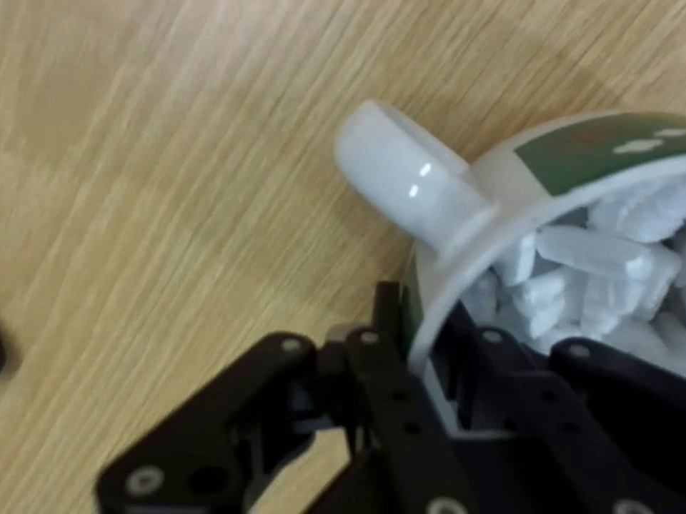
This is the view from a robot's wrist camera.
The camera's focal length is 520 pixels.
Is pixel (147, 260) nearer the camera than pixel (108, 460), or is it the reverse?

pixel (147, 260)

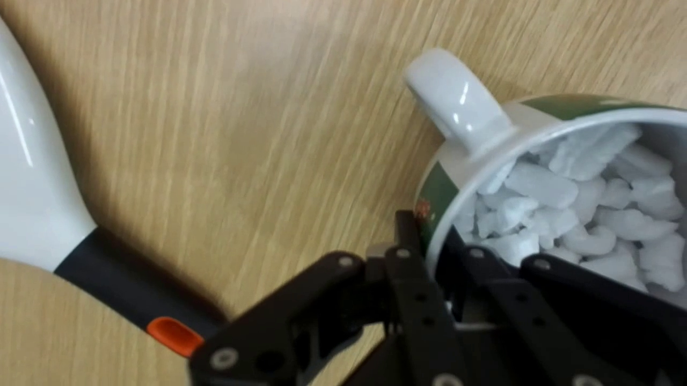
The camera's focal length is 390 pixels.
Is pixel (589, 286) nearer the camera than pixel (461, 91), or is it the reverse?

pixel (589, 286)

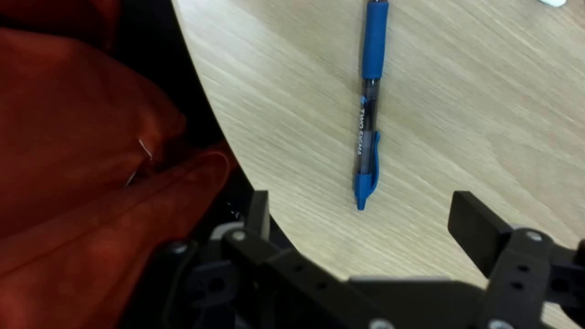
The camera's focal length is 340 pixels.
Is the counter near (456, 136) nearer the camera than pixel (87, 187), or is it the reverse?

the counter near (456, 136)

